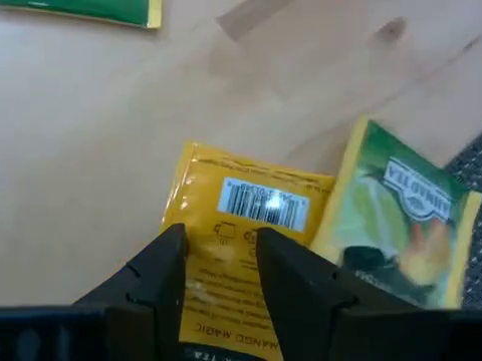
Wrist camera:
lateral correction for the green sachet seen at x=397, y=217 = right
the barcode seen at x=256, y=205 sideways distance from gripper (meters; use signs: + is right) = +0.01
